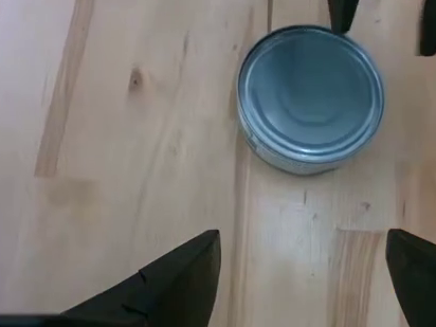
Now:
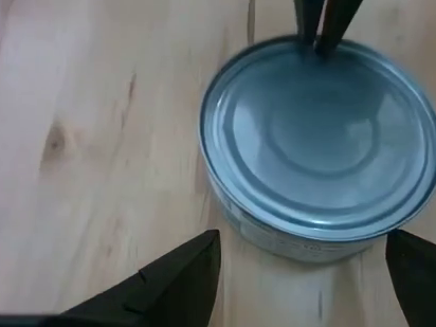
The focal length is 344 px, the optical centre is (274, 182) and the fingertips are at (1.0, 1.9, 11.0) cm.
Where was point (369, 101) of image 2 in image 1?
[345, 75]
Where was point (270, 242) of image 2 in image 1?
[274, 160]
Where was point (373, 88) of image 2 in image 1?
[349, 66]
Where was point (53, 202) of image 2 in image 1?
[137, 120]
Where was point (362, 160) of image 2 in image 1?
[335, 115]
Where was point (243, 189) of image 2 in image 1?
[260, 127]
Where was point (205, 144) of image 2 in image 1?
[240, 94]
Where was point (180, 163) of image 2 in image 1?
[219, 99]
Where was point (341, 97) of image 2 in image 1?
[326, 73]
